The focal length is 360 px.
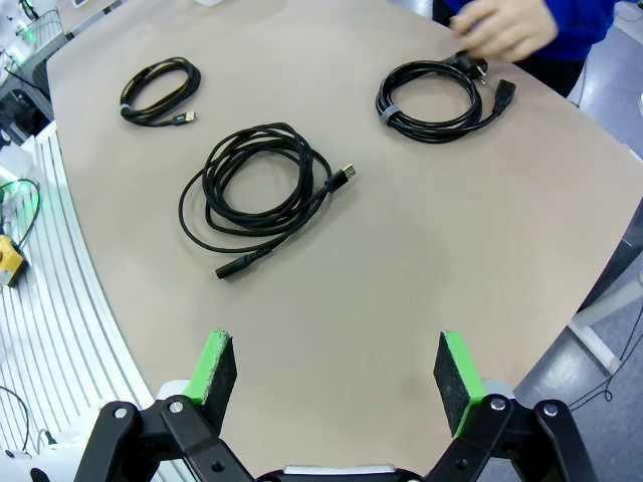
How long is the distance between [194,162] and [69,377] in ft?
1.352

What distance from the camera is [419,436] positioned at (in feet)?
0.863

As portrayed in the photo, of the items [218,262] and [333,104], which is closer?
[218,262]

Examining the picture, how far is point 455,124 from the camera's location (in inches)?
14.66

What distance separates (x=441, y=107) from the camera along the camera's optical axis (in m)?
0.400

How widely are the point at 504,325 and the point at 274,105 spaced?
1.191ft

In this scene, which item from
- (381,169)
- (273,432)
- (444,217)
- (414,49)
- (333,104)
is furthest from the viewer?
(414,49)

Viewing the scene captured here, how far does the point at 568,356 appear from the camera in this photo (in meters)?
1.025

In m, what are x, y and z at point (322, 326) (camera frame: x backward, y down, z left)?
(-0.313, 0.067, 0.000)

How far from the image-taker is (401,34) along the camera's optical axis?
1.562ft

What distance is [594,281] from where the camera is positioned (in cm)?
29.0

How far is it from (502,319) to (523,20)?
350 millimetres

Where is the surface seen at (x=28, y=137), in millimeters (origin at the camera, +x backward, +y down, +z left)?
(-1675, -693, 1812)

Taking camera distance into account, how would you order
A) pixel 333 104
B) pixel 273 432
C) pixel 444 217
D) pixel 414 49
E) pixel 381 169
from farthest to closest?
pixel 414 49 → pixel 333 104 → pixel 381 169 → pixel 444 217 → pixel 273 432

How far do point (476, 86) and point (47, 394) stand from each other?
810 millimetres

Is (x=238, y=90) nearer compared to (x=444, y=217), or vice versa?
(x=444, y=217)

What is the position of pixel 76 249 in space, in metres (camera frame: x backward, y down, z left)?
(-0.582, 0.001, 0.458)

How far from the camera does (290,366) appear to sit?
303mm

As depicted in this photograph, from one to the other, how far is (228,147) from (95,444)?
1.180 ft

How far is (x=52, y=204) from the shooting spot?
25.61 inches

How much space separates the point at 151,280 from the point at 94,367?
0.861 feet

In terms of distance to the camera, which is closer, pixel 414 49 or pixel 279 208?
pixel 279 208

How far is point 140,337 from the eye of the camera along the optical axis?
1.090ft
